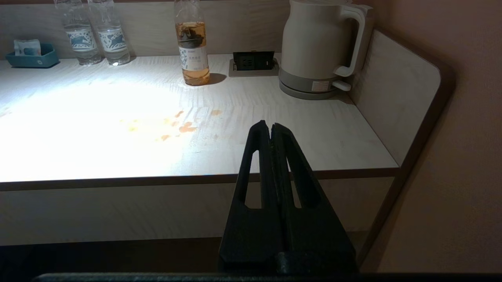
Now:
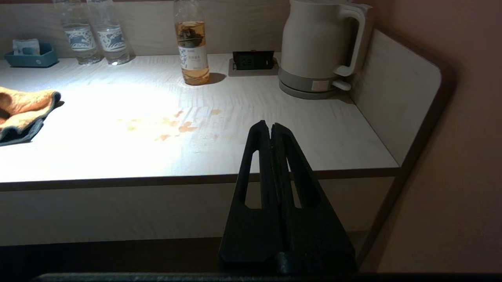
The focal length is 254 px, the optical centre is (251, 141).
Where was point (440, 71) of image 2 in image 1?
[439, 71]
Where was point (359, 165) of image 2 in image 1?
[359, 166]
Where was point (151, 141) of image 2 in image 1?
[151, 142]
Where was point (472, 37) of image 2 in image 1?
[471, 37]
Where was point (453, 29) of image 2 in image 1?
[452, 30]
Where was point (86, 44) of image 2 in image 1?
[87, 44]
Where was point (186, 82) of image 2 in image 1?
[186, 82]
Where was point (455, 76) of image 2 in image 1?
[454, 77]
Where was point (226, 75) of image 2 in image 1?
[226, 75]
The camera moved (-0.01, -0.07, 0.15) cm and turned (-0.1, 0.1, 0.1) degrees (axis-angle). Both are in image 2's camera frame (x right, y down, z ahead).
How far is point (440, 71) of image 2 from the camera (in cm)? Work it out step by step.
In image 1: (439, 71)
Lens distortion: small
Without the rotation = (439, 71) rotated by (0.1, -0.1, -0.1) degrees = (438, 70)
Parallax in x = 438 - 440 = -2 px, too small to triangulate
Depth by eye ≈ 29.9 cm
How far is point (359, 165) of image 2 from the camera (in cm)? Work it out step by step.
In image 1: (359, 166)
Lens distortion: small
Without the rotation = (359, 166) rotated by (0.1, -0.1, -0.1) degrees = (359, 165)
Parallax in x = 359 - 359 = 0 px, too small to triangulate
Depth by eye ≈ 38.5 cm
